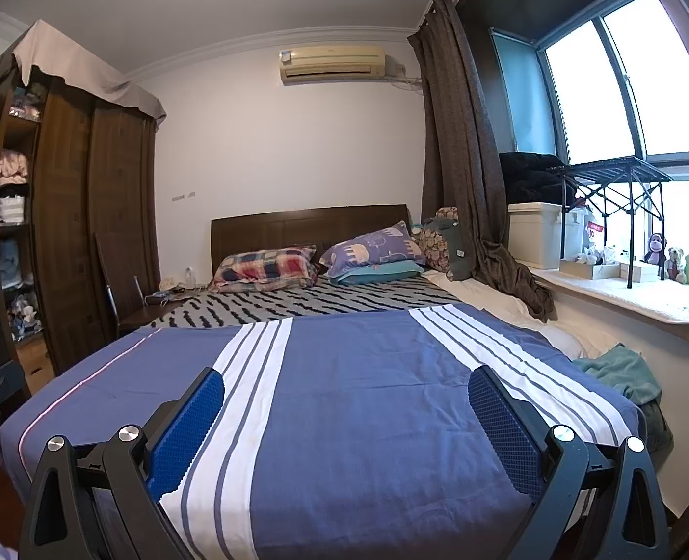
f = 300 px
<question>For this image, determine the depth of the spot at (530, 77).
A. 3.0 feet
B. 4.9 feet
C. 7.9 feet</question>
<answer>B. 4.9 feet</answer>
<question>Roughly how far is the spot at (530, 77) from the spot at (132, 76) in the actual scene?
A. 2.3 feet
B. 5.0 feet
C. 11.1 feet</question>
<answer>C. 11.1 feet</answer>
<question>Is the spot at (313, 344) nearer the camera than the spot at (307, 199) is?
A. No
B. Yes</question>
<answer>B. Yes</answer>
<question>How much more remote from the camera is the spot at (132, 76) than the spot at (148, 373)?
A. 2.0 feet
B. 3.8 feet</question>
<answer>B. 3.8 feet</answer>
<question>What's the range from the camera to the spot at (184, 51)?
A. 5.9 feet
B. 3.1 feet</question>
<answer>A. 5.9 feet</answer>
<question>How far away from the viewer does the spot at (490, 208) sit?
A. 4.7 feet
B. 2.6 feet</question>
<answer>A. 4.7 feet</answer>
